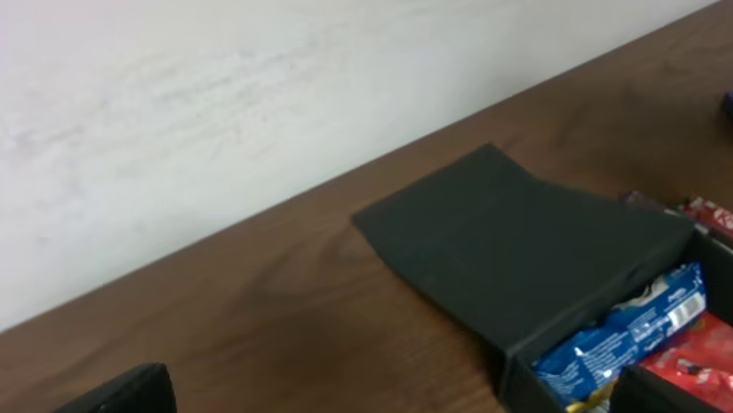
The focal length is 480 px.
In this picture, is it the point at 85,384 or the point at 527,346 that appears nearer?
the point at 527,346

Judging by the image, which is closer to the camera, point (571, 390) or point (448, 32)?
point (571, 390)

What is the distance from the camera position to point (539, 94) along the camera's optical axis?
25.51 inches

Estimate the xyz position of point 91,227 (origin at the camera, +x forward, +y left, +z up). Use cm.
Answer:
(48.1, 27.3, -2.1)

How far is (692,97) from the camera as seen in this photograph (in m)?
0.606

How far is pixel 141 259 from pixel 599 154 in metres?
0.539

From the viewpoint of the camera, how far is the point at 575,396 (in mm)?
336

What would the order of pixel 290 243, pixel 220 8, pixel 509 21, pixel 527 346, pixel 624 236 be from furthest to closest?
pixel 509 21, pixel 290 243, pixel 220 8, pixel 624 236, pixel 527 346

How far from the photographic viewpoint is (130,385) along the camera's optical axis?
0.083 meters

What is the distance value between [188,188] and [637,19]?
673 millimetres

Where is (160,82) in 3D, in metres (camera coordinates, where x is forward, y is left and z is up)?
(0.431, 0.182, 0.109)

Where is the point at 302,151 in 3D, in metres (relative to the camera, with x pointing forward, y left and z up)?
(0.547, 0.073, 0.062)

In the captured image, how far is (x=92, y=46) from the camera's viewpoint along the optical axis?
0.390 metres

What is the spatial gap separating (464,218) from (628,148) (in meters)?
0.233

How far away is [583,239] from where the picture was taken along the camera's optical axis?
40.8cm

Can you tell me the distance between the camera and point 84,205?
465 millimetres

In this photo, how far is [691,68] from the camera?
0.651 meters

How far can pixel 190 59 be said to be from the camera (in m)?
0.432

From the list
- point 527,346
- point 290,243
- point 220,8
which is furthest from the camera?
point 290,243

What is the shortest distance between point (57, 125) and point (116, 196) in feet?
0.288

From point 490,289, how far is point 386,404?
129mm

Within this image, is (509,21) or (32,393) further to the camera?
(509,21)

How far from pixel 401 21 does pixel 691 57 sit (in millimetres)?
460
